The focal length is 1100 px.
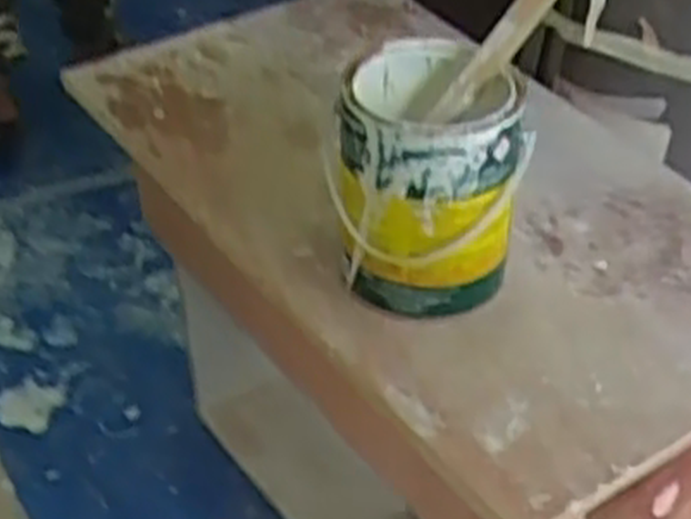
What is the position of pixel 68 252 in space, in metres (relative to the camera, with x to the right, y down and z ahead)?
(-0.534, -0.012, 2.166)

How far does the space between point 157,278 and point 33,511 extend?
534 millimetres

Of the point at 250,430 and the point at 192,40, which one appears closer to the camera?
the point at 192,40

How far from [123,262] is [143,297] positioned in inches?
3.99

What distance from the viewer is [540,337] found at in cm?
102.1

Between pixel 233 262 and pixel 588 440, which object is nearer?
pixel 588 440

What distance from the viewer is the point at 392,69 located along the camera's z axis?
40.48 inches

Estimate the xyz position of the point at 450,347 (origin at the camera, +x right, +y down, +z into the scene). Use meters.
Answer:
(0.098, 0.082, 1.024)

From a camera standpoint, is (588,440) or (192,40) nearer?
(588,440)

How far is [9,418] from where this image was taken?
184.0 cm

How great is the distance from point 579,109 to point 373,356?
51.0 cm

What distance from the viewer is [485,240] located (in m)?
1.01

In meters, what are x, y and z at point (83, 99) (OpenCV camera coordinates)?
(-0.320, -0.196, 1.385)

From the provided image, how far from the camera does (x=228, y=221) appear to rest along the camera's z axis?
3.840 ft

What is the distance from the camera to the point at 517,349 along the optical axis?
3.304 ft

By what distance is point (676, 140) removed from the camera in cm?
132.8

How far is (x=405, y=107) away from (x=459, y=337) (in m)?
0.23

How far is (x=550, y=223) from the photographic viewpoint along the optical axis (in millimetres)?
1148

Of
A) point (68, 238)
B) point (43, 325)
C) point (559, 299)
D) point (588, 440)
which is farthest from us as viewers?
point (68, 238)

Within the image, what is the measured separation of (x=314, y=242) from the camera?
1.11m

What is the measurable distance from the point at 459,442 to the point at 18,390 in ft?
3.76

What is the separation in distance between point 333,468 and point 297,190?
676 millimetres

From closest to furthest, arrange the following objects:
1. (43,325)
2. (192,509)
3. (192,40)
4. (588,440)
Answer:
(588,440), (192,40), (192,509), (43,325)
